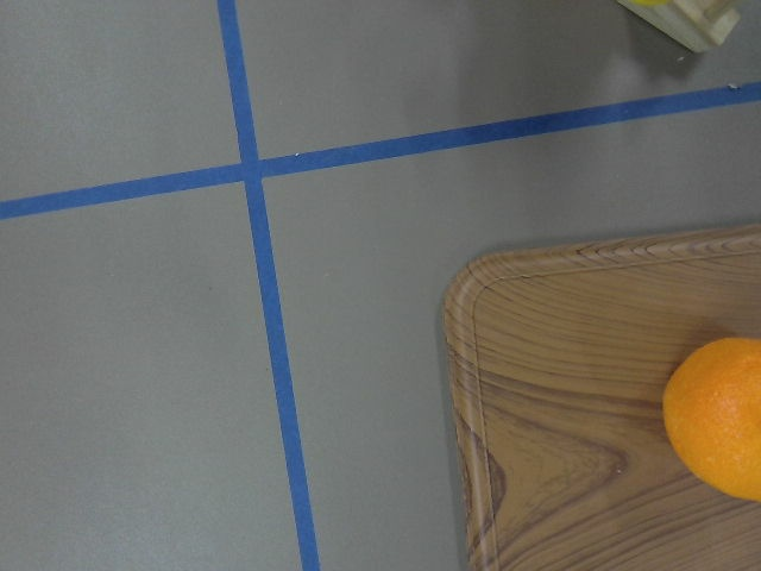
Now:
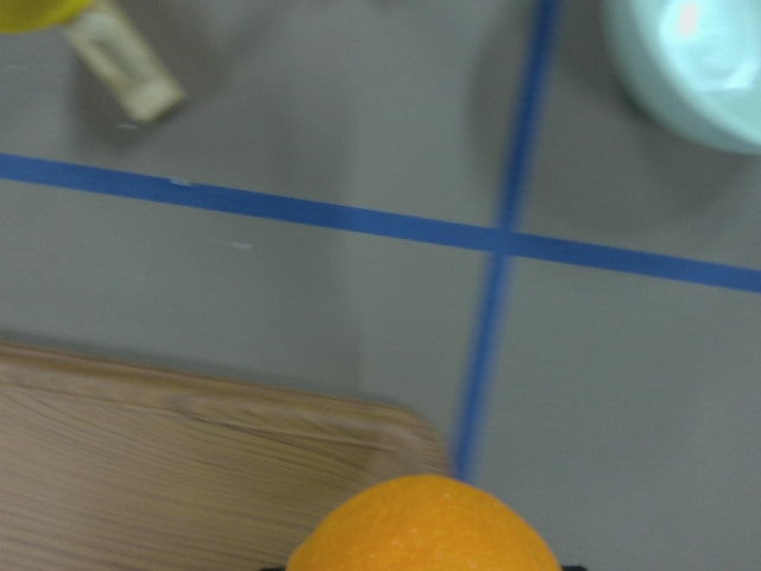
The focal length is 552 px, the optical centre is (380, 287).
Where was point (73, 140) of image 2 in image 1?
[645, 80]
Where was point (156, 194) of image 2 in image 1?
[714, 101]
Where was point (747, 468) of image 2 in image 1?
out of view
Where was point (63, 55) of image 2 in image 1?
[622, 21]
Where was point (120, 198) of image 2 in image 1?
[689, 111]
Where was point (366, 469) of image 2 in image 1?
out of view
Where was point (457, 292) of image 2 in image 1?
out of view
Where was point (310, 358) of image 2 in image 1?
out of view
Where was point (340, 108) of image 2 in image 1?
out of view
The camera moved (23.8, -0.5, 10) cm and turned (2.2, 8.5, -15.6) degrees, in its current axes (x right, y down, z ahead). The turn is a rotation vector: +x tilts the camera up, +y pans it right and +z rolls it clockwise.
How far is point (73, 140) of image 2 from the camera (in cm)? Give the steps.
Match in image 1: (645, 80)
Lens distortion: small
Corrected for the turn = (645, 80) rotated by (-2.2, -8.5, 15.6) degrees = (588, 178)
Disparity in x = 588 - 73 = 515 px
Pixels from centre = 588 - 380 = 208 px
Depth = (focal length * move right - pixels from centre * move ahead) / disparity = (552 * 23.8 - 208 * 10) / 515 = (13137.6 - 2080) / 515 = 11057.6 / 515 = 21.5 cm
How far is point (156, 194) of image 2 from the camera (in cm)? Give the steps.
Match in image 1: (714, 101)
Lens distortion: small
Corrected for the turn = (714, 101) rotated by (-2.2, -8.5, 15.6) degrees = (640, 215)
Disparity in x = 640 - 156 = 484 px
Pixels from centre = 640 - 380 = 260 px
Depth = (focal length * move right - pixels from centre * move ahead) / disparity = (552 * 23.8 - 260 * 10) / 484 = (13137.6 - 2600) / 484 = 10537.6 / 484 = 21.8 cm
